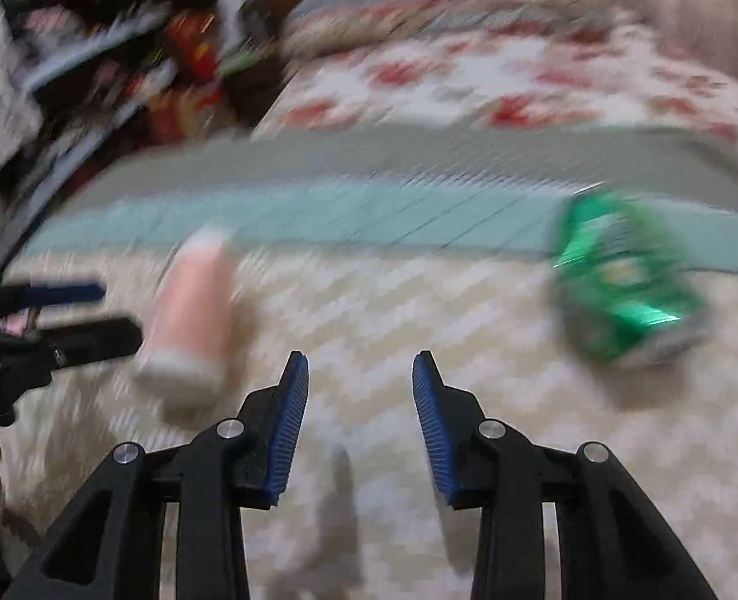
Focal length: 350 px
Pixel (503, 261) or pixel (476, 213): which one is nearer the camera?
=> pixel (503, 261)
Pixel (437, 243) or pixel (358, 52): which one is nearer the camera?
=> pixel (437, 243)
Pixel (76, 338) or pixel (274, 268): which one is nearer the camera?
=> pixel (76, 338)
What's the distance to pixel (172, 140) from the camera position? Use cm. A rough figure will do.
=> 141 centimeters
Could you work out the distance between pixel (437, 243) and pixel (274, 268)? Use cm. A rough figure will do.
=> 11 centimeters
